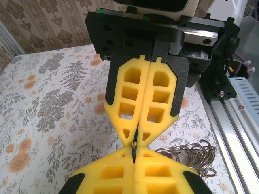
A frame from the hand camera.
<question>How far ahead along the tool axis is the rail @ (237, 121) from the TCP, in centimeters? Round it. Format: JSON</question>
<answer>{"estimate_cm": 21}</answer>
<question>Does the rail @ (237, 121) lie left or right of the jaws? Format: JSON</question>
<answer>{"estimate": "right"}</answer>
